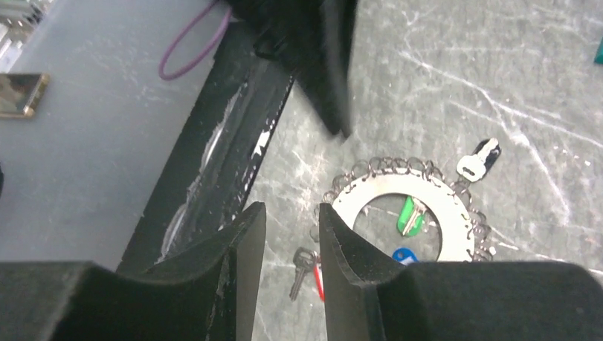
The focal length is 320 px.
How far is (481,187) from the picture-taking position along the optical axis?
0.322m

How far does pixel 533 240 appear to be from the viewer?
296 mm

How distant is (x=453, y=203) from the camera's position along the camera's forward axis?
1.058ft

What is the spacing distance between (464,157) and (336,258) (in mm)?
301

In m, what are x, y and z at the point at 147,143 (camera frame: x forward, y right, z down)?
(0.425, -0.203, -0.036)

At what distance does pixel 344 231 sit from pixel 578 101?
366 millimetres

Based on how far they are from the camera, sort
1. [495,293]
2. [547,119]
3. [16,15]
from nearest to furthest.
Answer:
[495,293] < [547,119] < [16,15]

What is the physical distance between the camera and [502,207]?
0.311 metres

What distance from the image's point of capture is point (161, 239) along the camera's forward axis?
372mm

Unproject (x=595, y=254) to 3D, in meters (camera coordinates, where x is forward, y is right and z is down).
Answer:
(0.282, 0.261, 0.075)

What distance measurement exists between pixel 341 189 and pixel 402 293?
0.318m

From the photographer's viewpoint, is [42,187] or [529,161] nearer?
[529,161]

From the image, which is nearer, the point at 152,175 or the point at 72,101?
the point at 152,175

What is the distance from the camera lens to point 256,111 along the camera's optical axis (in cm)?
40.7

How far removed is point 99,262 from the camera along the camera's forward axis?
1.244 ft

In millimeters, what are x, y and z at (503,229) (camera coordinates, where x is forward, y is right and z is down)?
(305, 193, 57)

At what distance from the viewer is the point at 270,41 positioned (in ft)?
0.375

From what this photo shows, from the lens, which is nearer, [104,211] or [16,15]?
[104,211]

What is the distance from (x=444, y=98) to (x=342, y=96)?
0.276 metres

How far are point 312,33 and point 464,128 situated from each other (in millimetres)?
292

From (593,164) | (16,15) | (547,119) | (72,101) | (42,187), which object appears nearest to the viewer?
(593,164)

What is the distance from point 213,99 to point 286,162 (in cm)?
13.8

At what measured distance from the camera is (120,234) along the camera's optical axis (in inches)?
15.20
